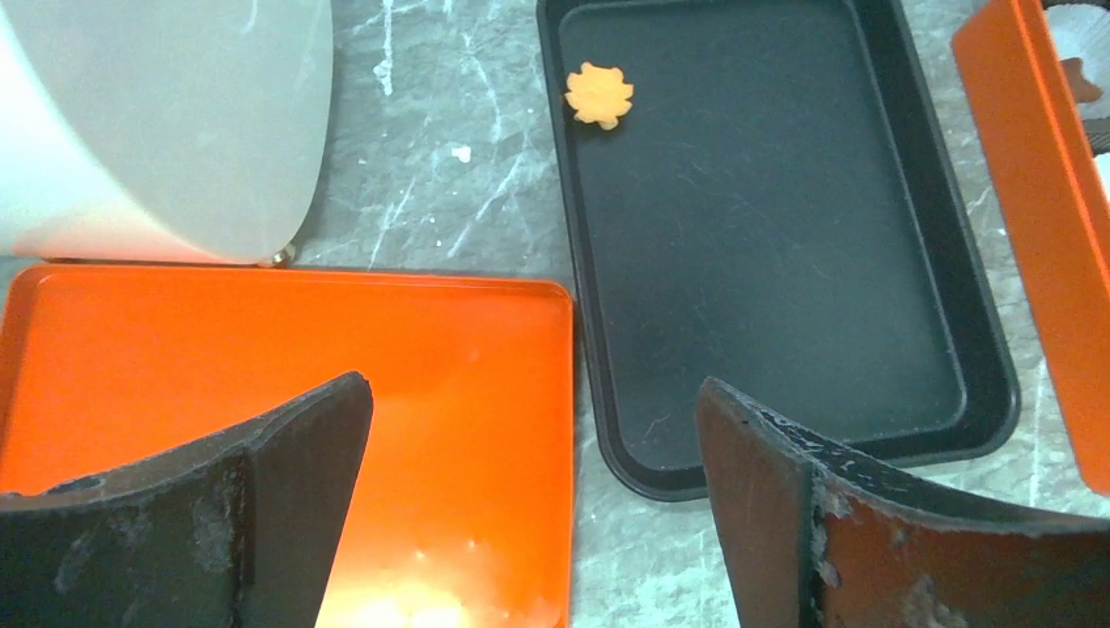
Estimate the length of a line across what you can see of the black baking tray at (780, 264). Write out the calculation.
Actual span ≈ 23.9 cm
Edges: (573, 255), (961, 199)
Span in pixels = √((961 − 573)² + (255 − 199)²) = 392 px
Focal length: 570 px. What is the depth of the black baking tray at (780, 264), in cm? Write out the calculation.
Depth = focal length × actual span / span in pixels = 570 × 23.9 / 392 = 34.8 cm
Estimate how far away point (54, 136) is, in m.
0.154
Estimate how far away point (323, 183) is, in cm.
35.4
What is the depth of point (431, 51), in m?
0.378
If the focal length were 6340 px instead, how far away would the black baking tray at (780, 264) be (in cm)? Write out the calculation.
Depth = focal length × actual span / span in pixels = 6340 × 23.9 / 392 = 386.5 cm
